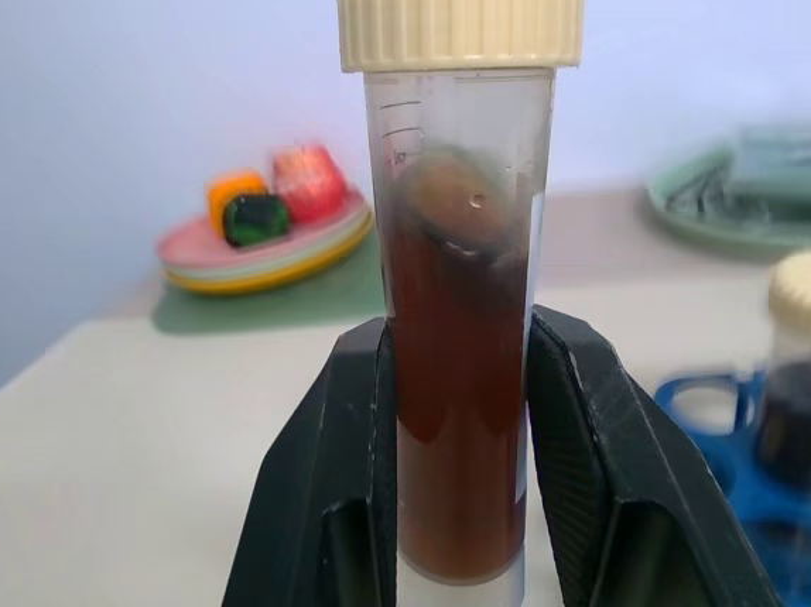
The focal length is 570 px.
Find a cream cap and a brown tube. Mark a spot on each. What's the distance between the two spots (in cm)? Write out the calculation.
Cream cap: pixel (459, 11), depth ≈ 6.6 cm
Brown tube: pixel (457, 321), depth ≈ 8.1 cm
Gap across the image ≈ 3.7 cm
Depth gap = 8.1 - 6.6 = 1.5 cm
Distance = √(gap across the image² + depth gap²) = √(3.7² + 1.5²) = 4.0 cm
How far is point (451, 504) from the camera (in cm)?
9.4
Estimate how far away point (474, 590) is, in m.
0.102
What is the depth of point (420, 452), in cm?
9.2
